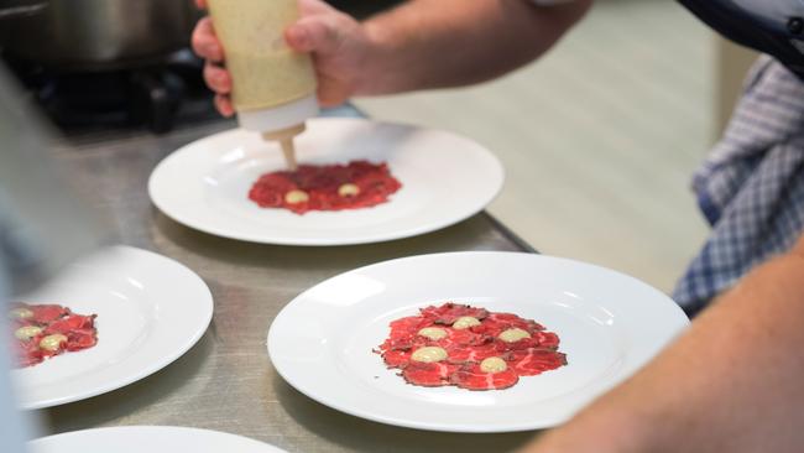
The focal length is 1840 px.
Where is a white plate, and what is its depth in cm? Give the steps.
Location: (491, 282)
Edge pixels: (269, 349), (684, 323)
Span in pixels = √((684 − 269)² + (349 − 323)²) = 416 px
Physical span ≈ 27.4 cm
Depth = focal length × physical span / span in pixels = 1840 × 27.4 / 416 = 121.2 cm
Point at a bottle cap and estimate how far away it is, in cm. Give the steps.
Location: (280, 115)
Edge pixels: (240, 124), (318, 107)
Span in pixels = √((318 − 240)² + (124 − 107)²) = 80 px
Physical span ≈ 6.2 cm
Depth = focal length × physical span / span in pixels = 1840 × 6.2 / 80 = 142.6 cm
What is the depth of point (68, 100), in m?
1.704
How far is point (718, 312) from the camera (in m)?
1.023
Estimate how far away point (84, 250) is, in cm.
81.3
